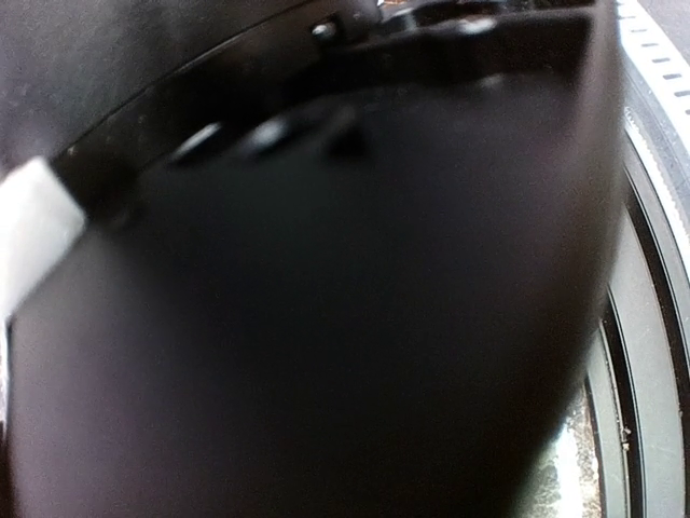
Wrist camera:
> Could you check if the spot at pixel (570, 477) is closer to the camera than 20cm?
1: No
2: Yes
2
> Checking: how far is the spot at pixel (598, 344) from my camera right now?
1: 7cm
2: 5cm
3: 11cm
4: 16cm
3
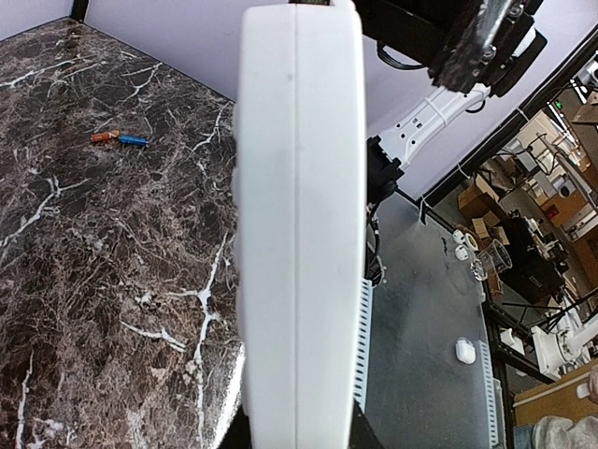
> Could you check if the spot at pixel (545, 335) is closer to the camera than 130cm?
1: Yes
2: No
1
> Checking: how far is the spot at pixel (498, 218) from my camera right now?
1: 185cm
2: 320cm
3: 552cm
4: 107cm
2
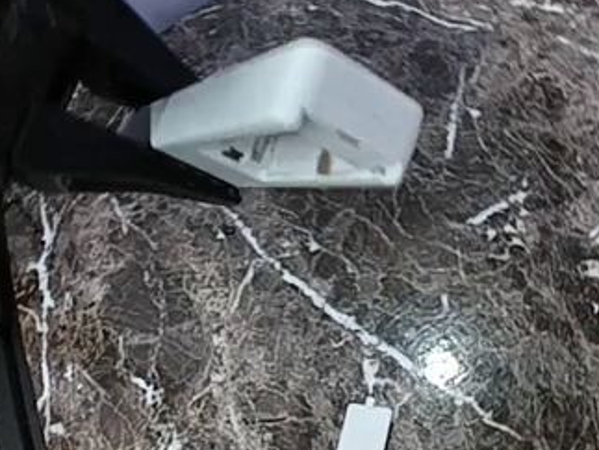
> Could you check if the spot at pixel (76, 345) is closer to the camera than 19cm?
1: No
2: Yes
1
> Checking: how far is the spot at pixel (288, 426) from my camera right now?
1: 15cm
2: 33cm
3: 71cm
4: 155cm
2
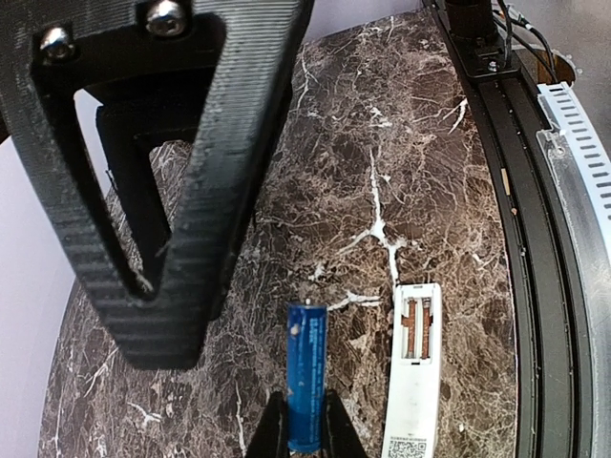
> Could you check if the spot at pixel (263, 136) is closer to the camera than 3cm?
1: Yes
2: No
2
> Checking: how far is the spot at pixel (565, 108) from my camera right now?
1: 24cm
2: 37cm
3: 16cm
1
